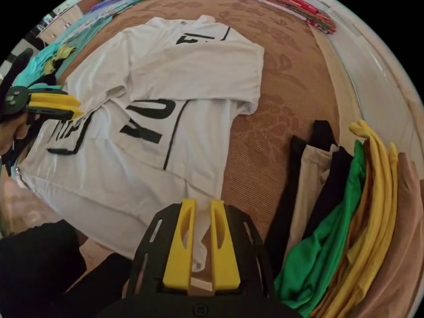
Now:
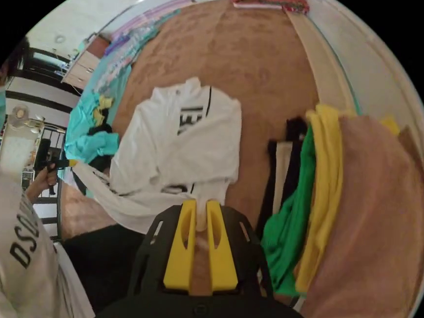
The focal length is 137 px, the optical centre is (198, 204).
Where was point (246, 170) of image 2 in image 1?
[254, 170]
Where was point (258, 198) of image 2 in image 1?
[266, 217]
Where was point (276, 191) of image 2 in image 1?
[297, 211]
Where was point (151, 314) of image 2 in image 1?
on the gripper
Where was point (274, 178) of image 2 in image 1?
[293, 190]
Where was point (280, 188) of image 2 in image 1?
[302, 208]
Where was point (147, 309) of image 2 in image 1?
on the gripper
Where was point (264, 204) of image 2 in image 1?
[274, 228]
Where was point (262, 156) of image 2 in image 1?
[279, 153]
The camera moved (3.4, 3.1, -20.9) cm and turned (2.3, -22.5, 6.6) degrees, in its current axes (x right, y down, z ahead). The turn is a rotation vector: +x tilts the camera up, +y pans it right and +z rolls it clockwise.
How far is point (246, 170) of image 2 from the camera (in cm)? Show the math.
Same point in image 1: (254, 170)
Lens distortion: small
With the camera's turn undone = (254, 170) rotated by (-2.3, 22.5, -6.6) degrees = (326, 155)
Parallax in x = 326 - 246 = 80 px
Pixels from centre = 326 - 198 = 128 px
Depth = (focal length × move right - pixels from centre × move ahead) / parallax = (137 × 3.4 - 128 × (-20.9)) / 80 = (465.8 - (-2675.2)) / 80 = 3141 / 80 = 39.3 cm
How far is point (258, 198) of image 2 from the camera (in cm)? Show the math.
Same point in image 1: (266, 217)
Lens distortion: too large to triangulate
Depth by eye ≈ 37.5 cm
